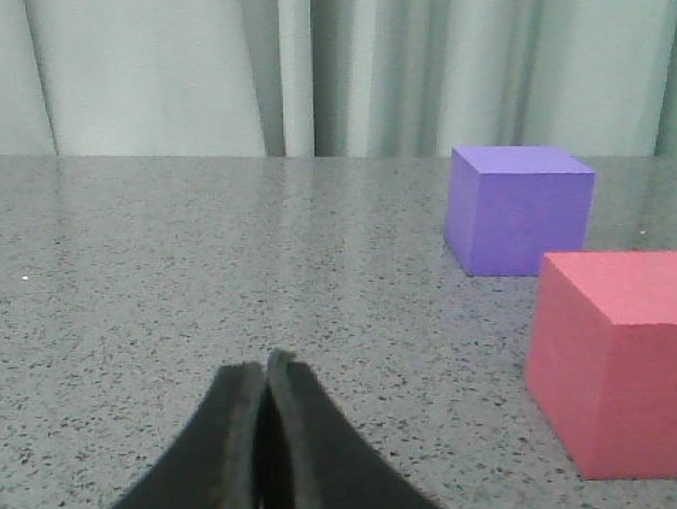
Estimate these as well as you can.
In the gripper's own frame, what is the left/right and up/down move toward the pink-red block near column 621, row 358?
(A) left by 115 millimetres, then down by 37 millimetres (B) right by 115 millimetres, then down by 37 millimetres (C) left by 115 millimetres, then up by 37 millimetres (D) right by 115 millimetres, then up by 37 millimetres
(B) right by 115 millimetres, then down by 37 millimetres
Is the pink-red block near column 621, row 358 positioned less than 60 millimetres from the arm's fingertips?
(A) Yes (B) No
(B) No
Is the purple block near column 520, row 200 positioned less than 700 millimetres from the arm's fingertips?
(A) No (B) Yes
(B) Yes
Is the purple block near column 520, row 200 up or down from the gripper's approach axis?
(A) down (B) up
(A) down
